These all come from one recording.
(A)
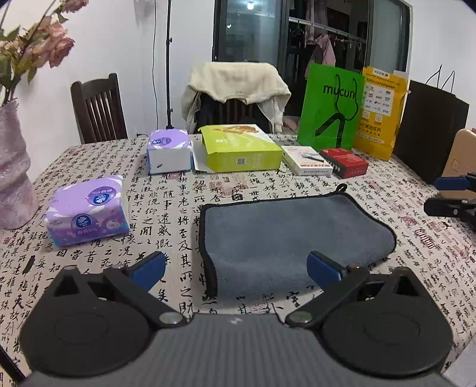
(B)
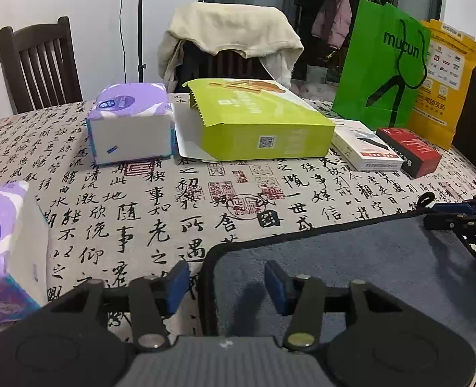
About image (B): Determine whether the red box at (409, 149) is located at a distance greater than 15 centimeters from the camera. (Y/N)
Y
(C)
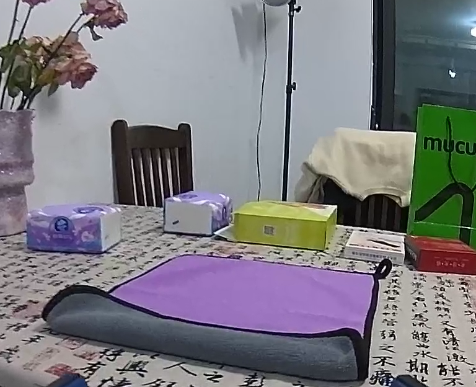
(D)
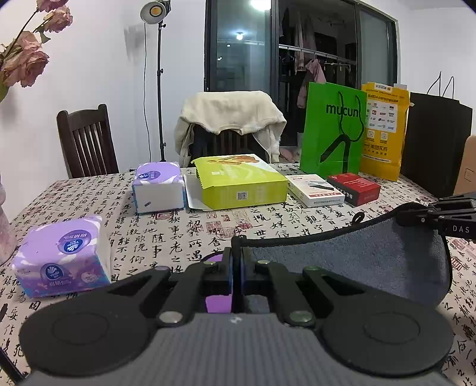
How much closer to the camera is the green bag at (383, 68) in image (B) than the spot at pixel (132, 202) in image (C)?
93.8 centimeters
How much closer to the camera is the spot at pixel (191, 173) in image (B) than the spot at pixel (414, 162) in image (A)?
32.4 centimeters
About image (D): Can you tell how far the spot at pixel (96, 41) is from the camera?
73.9 centimeters
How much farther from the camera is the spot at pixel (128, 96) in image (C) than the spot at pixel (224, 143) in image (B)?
107.1 centimeters
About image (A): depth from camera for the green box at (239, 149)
47.6 centimeters
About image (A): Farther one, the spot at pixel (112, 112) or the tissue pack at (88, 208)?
the spot at pixel (112, 112)
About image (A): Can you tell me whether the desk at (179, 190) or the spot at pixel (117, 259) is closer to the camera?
the spot at pixel (117, 259)
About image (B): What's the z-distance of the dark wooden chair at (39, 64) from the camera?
53.0 centimeters
